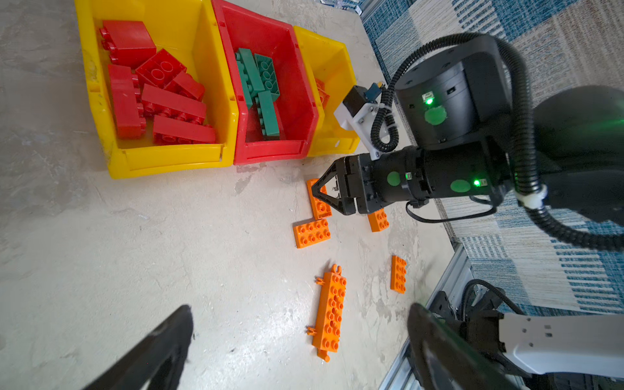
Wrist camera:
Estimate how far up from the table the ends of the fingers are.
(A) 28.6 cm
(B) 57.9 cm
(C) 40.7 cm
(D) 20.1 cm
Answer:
(D)
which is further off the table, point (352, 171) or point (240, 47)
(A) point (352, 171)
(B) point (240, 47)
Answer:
(A)
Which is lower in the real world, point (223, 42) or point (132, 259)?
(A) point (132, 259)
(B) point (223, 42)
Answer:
(A)
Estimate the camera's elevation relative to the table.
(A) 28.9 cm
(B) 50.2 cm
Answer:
(A)
